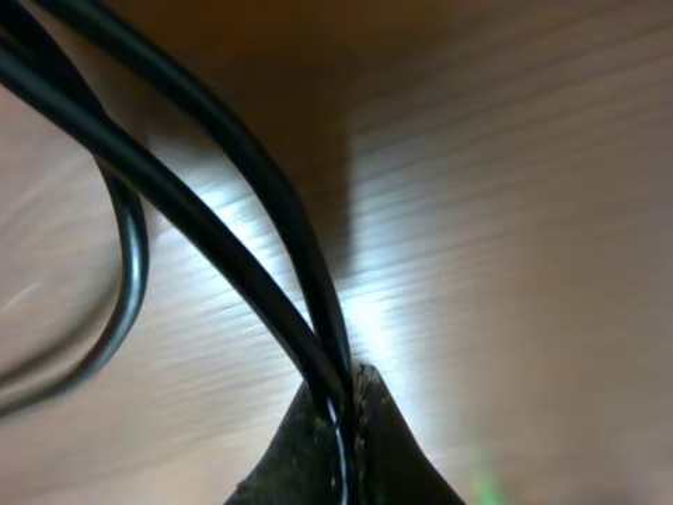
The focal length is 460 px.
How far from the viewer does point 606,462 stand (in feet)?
0.674

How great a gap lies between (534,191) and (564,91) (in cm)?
2.3

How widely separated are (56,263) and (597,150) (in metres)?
0.118

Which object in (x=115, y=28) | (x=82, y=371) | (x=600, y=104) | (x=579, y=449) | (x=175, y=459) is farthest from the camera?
(x=579, y=449)

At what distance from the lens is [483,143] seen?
9.2 cm

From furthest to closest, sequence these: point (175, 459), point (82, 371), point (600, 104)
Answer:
point (175, 459) > point (82, 371) > point (600, 104)

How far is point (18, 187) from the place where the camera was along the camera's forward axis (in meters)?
0.084

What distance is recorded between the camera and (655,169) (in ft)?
0.337

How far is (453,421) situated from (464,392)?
0.059ft

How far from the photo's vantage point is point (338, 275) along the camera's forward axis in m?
0.110

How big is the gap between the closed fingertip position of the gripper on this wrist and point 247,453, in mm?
77

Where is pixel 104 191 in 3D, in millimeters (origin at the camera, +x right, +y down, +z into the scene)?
(-45, -12, 87)

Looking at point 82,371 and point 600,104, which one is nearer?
point 600,104

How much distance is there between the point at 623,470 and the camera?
0.703 feet

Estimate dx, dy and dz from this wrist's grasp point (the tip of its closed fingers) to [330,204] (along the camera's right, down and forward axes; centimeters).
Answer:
(0.0, -4.5, 0.1)

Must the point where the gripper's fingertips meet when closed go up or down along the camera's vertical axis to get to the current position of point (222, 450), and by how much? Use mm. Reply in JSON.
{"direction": "down", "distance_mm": 33}

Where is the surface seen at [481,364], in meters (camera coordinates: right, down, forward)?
(0.045, 0.035, 0.142)

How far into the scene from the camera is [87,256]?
9.6 centimetres

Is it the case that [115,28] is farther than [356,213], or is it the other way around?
[356,213]

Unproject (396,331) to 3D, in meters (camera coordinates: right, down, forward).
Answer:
(0.016, 0.022, 0.126)

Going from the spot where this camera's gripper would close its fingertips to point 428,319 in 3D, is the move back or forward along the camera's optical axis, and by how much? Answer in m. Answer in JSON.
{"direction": "forward", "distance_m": 0.030}

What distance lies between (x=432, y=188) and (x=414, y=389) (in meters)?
0.075

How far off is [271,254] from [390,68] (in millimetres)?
46

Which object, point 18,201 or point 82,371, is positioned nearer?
point 18,201

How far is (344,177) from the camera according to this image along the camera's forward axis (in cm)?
9.3

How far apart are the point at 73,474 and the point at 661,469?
25.6 cm

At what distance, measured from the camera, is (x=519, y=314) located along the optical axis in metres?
0.129
